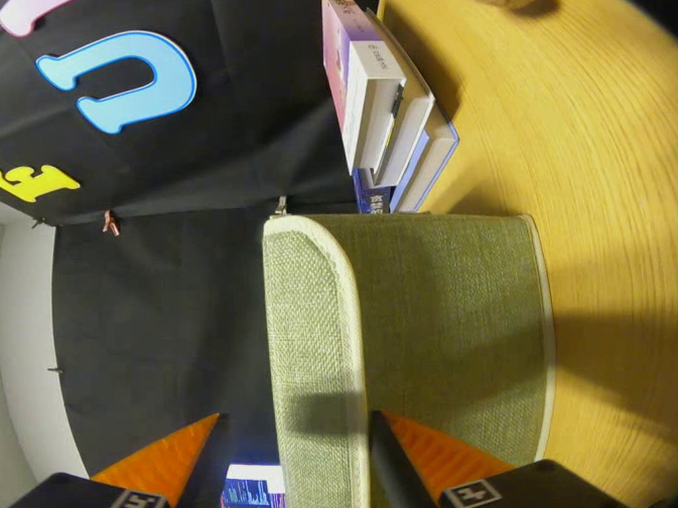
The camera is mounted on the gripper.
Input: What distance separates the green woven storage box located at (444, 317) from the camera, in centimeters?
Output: 17.8 cm
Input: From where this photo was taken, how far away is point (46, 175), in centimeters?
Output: 74.3 cm
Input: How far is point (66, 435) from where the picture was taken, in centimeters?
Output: 96.0 cm
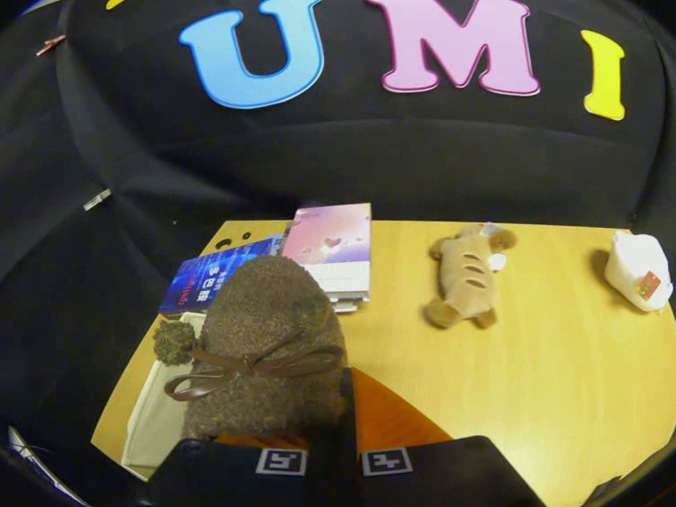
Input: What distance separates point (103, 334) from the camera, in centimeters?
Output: 69.8 cm
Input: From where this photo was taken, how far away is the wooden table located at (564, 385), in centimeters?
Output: 30.7 cm
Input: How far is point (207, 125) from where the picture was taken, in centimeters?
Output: 63.5 cm
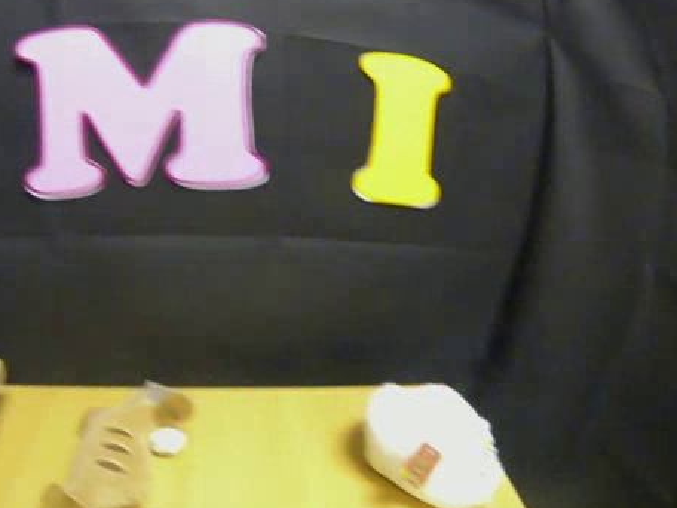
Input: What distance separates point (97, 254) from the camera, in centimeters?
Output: 68.8 cm
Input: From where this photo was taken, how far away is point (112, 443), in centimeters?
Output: 45.8 cm
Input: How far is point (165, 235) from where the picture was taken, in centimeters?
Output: 71.8 cm
